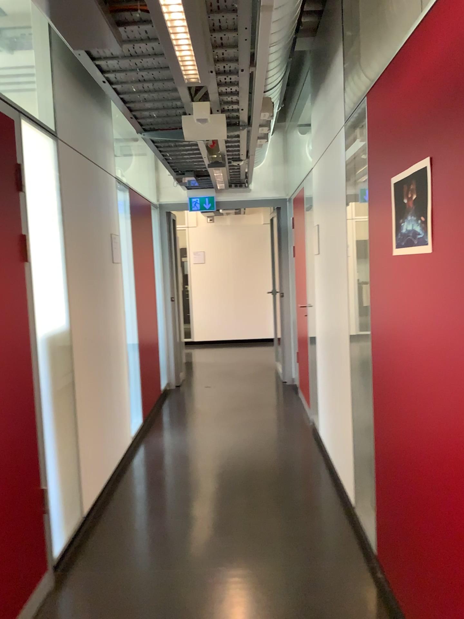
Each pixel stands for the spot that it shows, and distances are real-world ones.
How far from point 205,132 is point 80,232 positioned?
0.94m

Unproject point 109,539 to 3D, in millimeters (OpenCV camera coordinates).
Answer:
(-664, 1238, 2766)

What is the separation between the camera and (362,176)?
94.6 inches

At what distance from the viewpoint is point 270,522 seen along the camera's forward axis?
113 inches

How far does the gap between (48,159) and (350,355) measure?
1.87 metres

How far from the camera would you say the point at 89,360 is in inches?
122

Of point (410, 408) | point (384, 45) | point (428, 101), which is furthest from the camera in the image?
point (384, 45)

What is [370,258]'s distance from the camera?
90.0 inches

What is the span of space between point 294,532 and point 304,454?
43.8 inches

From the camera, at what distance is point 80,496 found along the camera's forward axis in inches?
113

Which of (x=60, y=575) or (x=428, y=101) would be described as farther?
(x=60, y=575)

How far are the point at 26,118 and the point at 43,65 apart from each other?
0.50 metres

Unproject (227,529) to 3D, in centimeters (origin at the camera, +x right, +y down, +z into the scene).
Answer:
(-3, 121, 282)

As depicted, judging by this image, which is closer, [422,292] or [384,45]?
[422,292]

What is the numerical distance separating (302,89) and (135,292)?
217 cm

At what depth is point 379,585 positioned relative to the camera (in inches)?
88.9

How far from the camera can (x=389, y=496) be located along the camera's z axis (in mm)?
2057

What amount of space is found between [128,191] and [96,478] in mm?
2353

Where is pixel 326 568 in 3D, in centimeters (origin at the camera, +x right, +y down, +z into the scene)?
(44, 123, 244)

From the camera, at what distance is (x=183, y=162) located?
4293 mm

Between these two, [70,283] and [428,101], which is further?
[70,283]

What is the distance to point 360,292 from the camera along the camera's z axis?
103 inches

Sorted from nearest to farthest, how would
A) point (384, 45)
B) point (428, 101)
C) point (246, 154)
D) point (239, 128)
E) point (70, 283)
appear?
1. point (428, 101)
2. point (384, 45)
3. point (70, 283)
4. point (239, 128)
5. point (246, 154)
